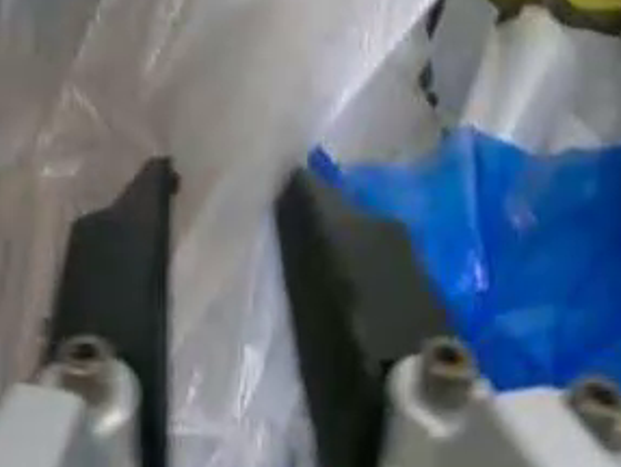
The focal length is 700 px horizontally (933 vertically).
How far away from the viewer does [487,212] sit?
0.617ft

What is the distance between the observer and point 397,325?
0.347 ft

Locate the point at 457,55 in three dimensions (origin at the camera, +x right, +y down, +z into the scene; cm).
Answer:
(4.0, -3.8, 21.0)

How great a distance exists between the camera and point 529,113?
19.4 centimetres

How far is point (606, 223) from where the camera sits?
0.608ft

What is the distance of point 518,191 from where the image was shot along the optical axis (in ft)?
0.621

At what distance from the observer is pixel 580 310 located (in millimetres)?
184

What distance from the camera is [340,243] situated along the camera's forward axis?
0.119 m

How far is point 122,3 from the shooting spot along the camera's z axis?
15.5cm

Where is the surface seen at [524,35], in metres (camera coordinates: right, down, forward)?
(0.054, -0.039, 0.198)

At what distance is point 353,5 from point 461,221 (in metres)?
0.054
